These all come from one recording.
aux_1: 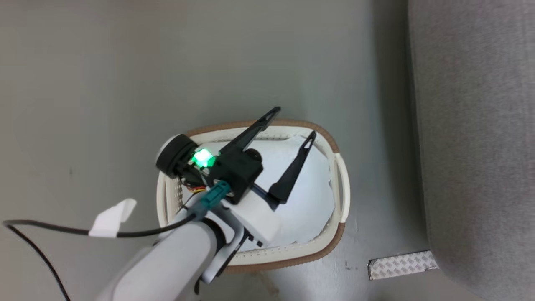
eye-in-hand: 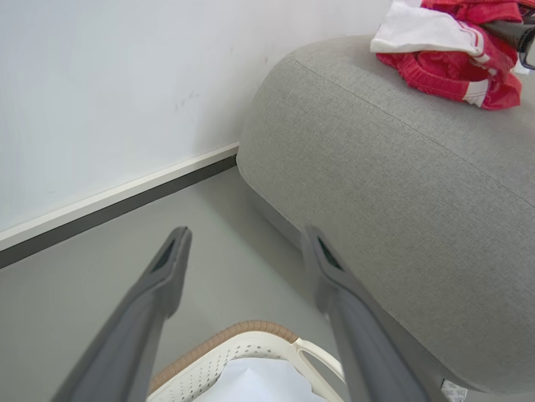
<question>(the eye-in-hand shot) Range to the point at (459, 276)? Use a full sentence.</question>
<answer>The point at (459, 276) lies at roughly 321mm from the camera.</answer>
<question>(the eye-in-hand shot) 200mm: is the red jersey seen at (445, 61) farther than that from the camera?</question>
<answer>Yes.</answer>
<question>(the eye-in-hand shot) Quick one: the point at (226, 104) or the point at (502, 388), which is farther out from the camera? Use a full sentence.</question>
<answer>Ranking the point at (502, 388) and the point at (226, 104) by depth, the farther comes out as the point at (226, 104).</answer>
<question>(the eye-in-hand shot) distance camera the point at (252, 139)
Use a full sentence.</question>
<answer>The point at (252, 139) appears at a camera distance of 468mm.</answer>
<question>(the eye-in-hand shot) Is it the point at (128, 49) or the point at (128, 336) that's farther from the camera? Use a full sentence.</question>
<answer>Between the point at (128, 49) and the point at (128, 336), the more distant from the lens is the point at (128, 49).</answer>
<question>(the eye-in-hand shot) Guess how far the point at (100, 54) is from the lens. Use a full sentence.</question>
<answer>The point at (100, 54) appears at a camera distance of 332mm.</answer>
